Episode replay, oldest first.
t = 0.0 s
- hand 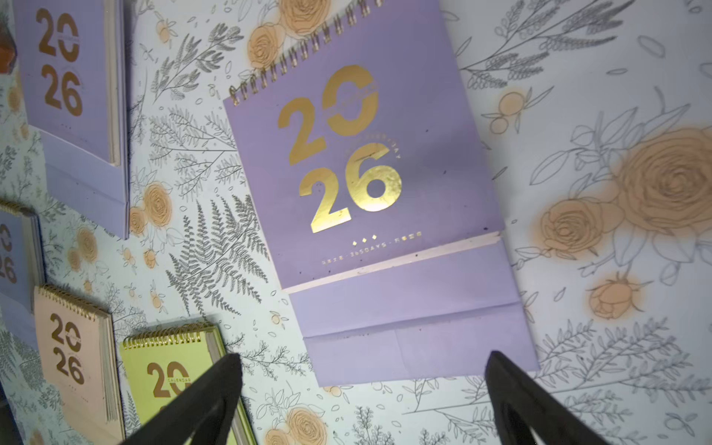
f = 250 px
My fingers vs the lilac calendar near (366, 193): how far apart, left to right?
0.003 metres right

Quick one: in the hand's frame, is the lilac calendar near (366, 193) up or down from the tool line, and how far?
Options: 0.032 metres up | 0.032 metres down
0.032 metres up

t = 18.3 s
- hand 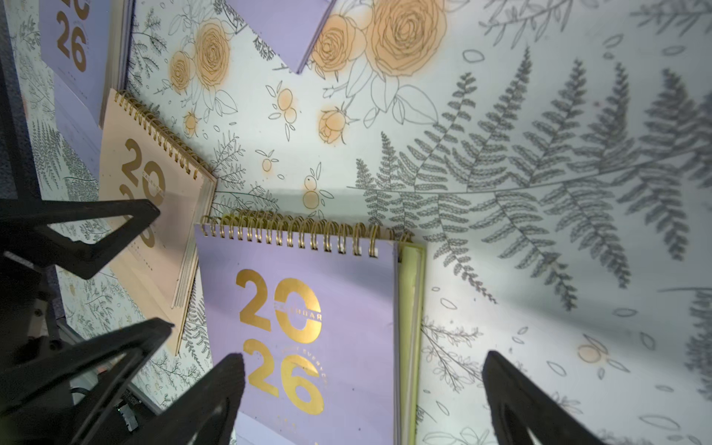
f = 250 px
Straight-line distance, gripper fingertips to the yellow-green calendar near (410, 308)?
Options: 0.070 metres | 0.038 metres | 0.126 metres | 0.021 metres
0.038 metres

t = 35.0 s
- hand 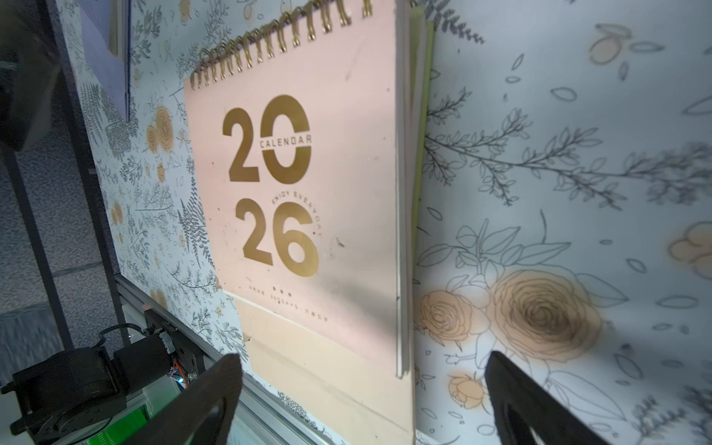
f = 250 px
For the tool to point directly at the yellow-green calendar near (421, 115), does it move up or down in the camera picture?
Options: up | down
up

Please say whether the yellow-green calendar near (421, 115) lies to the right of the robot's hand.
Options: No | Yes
Yes

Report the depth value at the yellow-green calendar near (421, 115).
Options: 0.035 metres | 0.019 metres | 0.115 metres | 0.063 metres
0.115 metres

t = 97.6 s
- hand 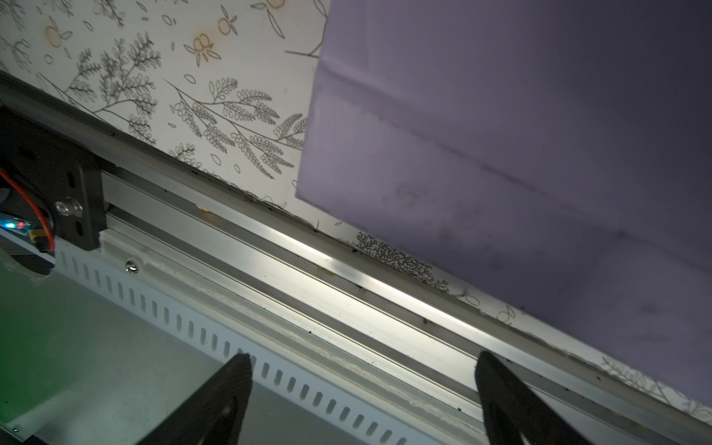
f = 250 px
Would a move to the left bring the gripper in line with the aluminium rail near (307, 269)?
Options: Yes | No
Yes

